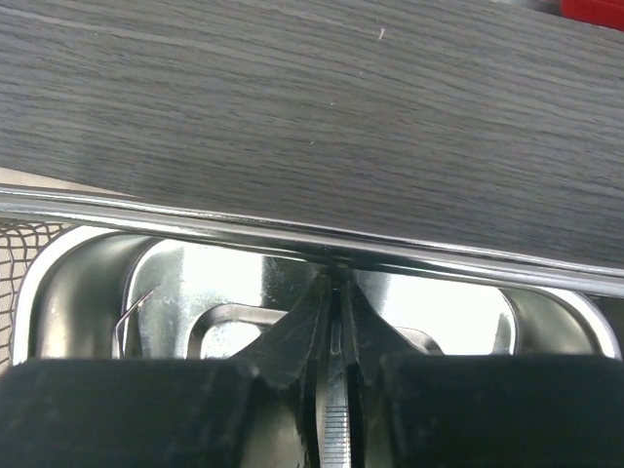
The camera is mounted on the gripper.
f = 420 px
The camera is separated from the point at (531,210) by fifteen centimetres.
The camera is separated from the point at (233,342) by sixteen centimetres.
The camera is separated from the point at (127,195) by sixteen centimetres.
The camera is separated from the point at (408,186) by fifteen centimetres.
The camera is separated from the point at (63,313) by twelve centimetres.
